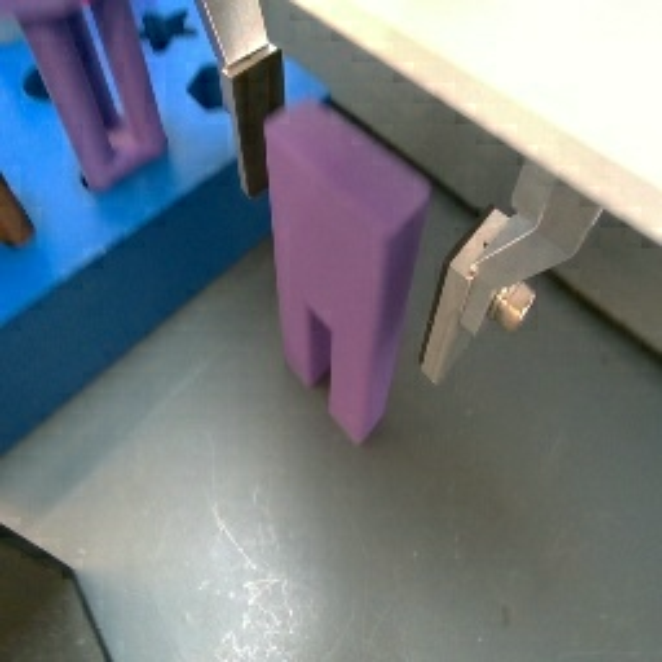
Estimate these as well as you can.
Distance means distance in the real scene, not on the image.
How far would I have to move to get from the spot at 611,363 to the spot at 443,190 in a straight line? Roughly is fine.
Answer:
123mm
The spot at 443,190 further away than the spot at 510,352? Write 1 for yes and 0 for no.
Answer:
1
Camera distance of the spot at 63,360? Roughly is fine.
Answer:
184mm
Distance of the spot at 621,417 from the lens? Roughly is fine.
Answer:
194mm
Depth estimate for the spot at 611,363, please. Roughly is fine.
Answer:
208mm
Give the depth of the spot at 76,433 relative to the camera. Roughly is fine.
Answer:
188mm
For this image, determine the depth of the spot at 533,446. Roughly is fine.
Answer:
187mm
